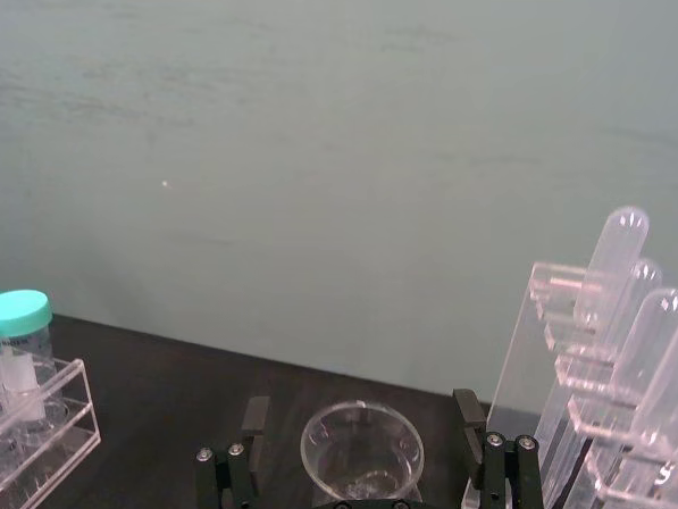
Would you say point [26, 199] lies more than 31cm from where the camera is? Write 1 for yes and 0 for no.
1

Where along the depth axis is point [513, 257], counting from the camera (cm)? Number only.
61.5

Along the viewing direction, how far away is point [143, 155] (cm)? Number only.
67.8

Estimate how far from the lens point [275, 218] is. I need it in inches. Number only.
26.6

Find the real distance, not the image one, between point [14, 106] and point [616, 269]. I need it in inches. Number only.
32.9

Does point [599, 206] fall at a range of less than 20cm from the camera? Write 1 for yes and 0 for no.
0

